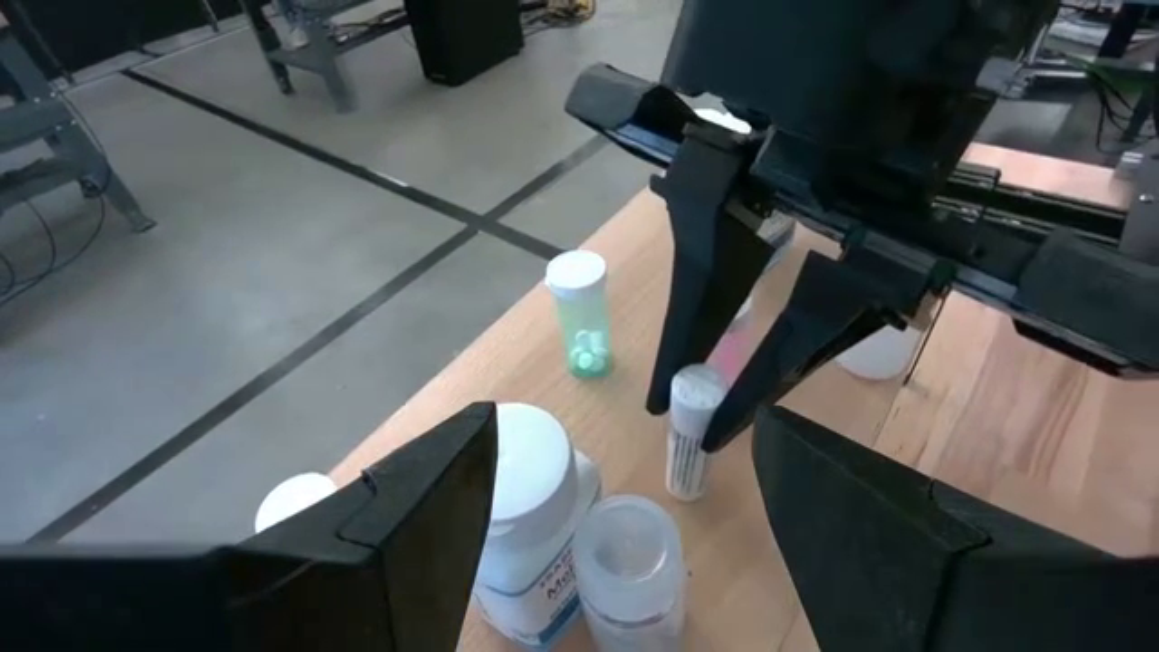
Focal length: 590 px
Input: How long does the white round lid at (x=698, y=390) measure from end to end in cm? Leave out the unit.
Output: 2.4
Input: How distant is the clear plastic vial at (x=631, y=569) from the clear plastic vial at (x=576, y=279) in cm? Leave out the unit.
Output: 12.7
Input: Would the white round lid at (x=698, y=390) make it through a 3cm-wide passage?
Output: Yes
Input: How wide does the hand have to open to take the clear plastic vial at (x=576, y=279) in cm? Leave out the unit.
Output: 2.2
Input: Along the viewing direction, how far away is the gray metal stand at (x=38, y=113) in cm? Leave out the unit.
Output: 212.0
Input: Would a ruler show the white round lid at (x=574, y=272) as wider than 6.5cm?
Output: No
